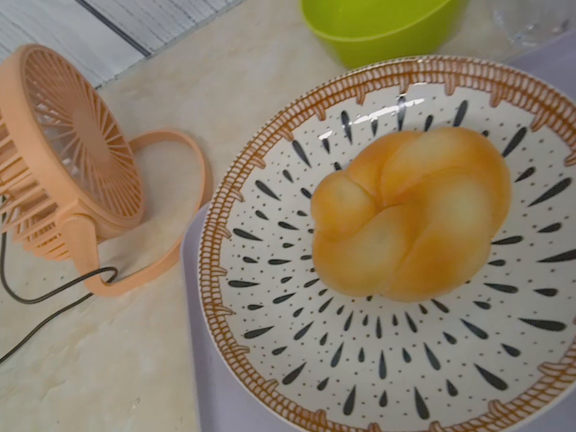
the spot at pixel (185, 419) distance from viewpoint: 24.7 cm
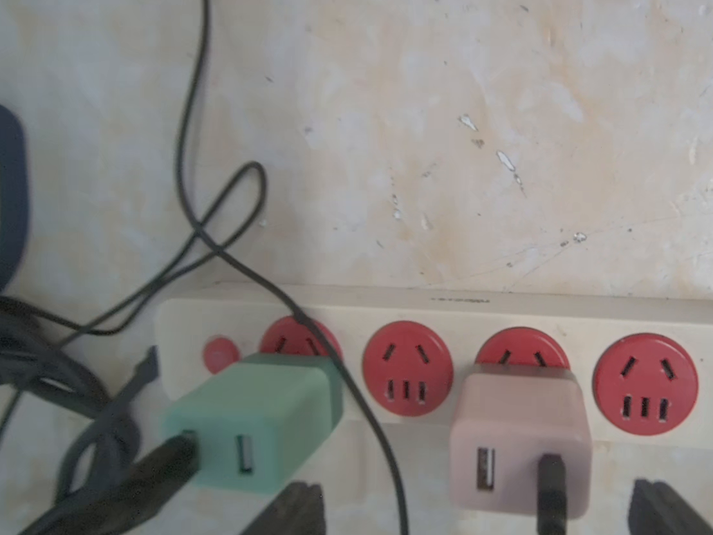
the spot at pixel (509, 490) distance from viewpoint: 11.6 cm
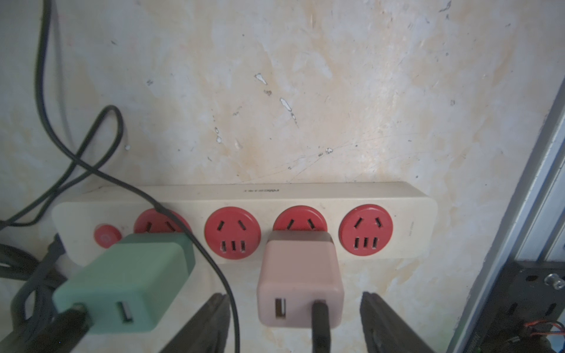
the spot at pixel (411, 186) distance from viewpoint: 14.9 cm
